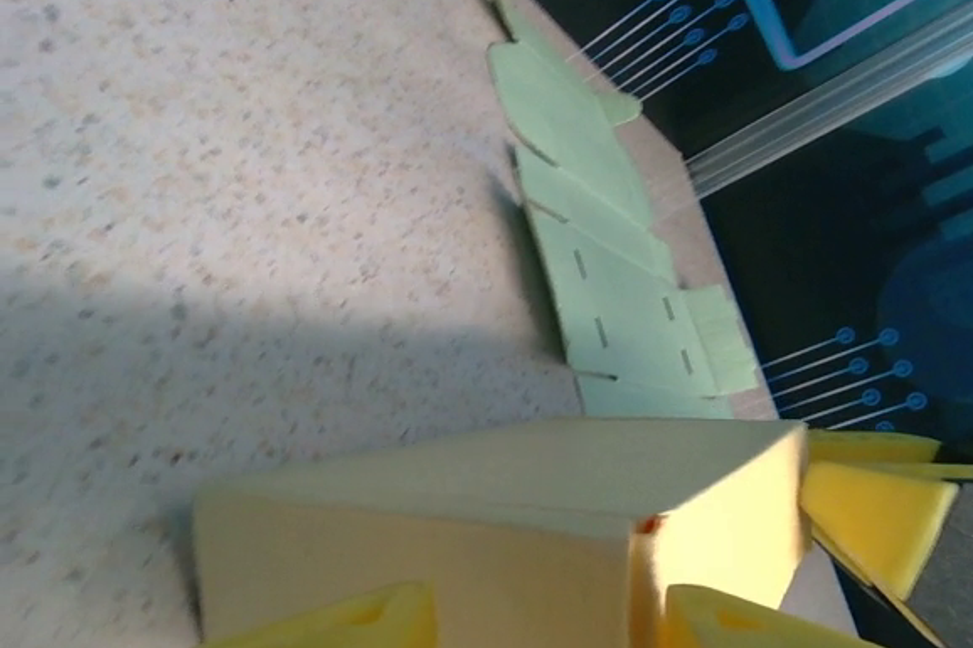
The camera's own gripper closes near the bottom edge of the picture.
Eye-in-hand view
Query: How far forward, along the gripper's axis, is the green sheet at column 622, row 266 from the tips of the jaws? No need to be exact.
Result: Around 38 centimeters.
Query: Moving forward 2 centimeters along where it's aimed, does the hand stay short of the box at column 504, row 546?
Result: No.
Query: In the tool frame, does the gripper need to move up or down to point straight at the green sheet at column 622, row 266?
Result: Down.
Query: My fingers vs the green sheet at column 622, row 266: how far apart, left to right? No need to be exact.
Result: 5 centimeters to the right.
